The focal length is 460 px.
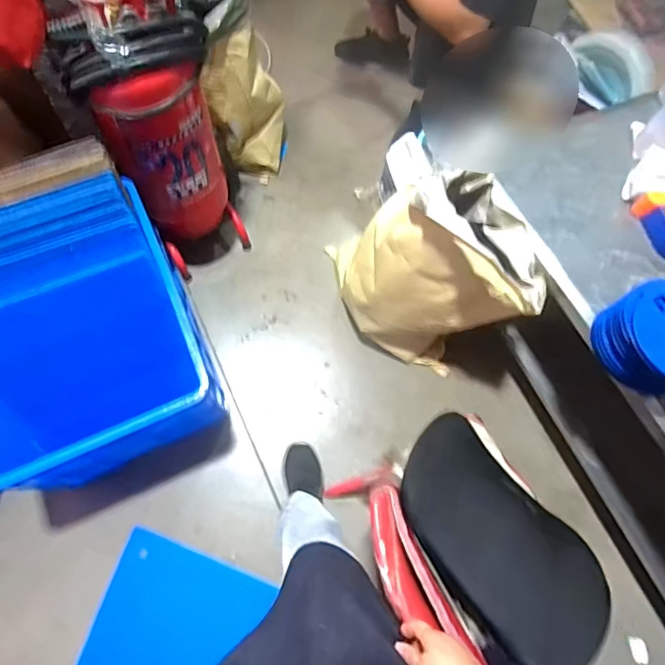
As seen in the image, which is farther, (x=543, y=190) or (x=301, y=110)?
(x=301, y=110)

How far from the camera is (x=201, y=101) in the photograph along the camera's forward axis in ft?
3.11

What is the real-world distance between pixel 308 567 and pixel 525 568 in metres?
0.37

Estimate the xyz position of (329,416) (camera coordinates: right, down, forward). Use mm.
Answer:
(-21, 223, 1324)

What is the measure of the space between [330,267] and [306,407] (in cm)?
43.3

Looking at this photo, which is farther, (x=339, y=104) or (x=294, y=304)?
(x=339, y=104)

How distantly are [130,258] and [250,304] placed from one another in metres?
0.49

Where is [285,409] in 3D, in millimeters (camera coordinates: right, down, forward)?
(-146, 211, 1337)

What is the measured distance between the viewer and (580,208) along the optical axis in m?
1.06

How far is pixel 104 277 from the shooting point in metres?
0.94

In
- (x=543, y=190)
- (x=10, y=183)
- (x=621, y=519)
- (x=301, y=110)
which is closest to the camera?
(x=10, y=183)

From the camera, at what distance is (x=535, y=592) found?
33.84 inches

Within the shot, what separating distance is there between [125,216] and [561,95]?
116.5 cm

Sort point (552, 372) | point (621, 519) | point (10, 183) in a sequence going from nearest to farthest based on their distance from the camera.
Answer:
1. point (10, 183)
2. point (621, 519)
3. point (552, 372)

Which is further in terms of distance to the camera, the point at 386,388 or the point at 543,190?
the point at 386,388

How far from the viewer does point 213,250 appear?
4.524 feet

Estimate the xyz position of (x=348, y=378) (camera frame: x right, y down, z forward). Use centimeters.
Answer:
(3.2, 11.9, 134.0)

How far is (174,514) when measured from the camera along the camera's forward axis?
1.21 m

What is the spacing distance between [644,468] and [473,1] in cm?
149.1

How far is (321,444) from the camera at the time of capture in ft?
4.29

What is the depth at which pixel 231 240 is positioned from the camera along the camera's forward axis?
4.597ft

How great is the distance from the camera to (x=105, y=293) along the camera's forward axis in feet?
3.18

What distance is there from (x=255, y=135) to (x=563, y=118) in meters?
0.88
